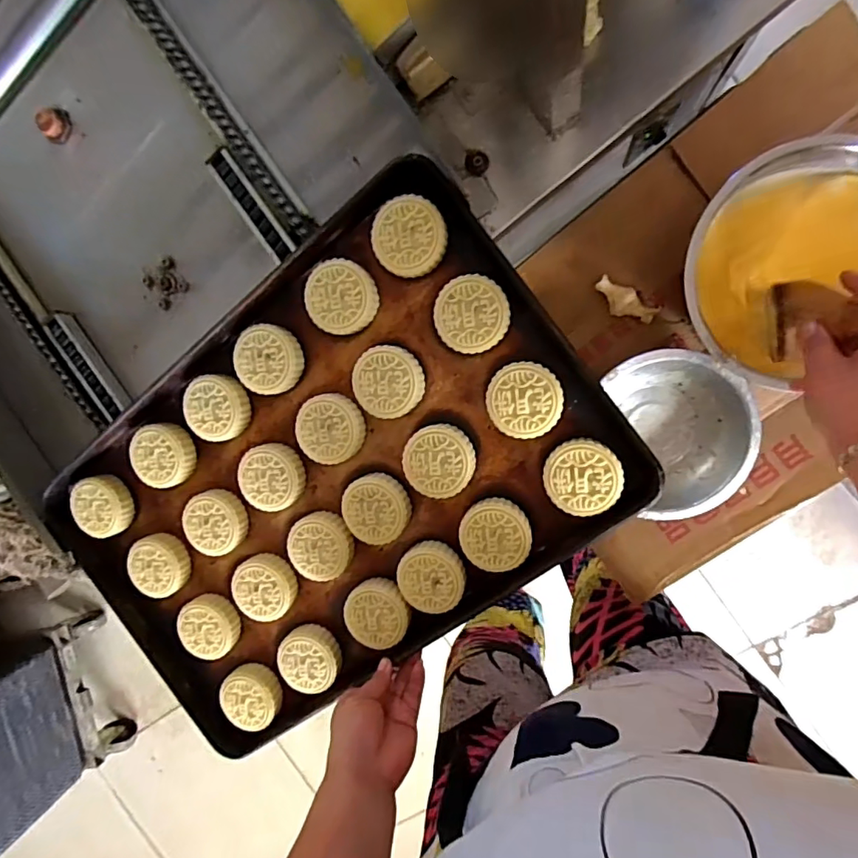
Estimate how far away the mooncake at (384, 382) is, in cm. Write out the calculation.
Edges: (388, 344), (388, 419)
True size ≈ 7.5 cm
Apparent size = 419 - 344 = 75 px
Focal length ≈ 520 px
Distance = focal length · true size / apparent size = 520 · 7.5 / 75 = 52.0 cm
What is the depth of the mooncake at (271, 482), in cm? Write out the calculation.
Edges: (271, 443), (271, 512)
True size ≈ 7.6 cm
Apparent size = 512 - 443 = 69 px
Distance = focal length · true size / apparent size = 520 · 7.6 / 69 = 57.3 cm
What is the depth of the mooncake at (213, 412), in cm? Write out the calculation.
Edges: (182, 408), (252, 409)
True size ≈ 7.6 cm
Apparent size = √((252 - 182)² + (409 - 408)²) = 70 px
Distance = focal length · true size / apparent size = 520 · 7.6 / 70 = 56.5 cm
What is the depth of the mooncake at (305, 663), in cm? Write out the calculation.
Edges: (309, 624), (309, 695)
True size ≈ 8.0 cm
Apparent size = 695 - 624 = 71 px
Distance = focal length · true size / apparent size = 520 · 8.0 / 71 = 58.6 cm
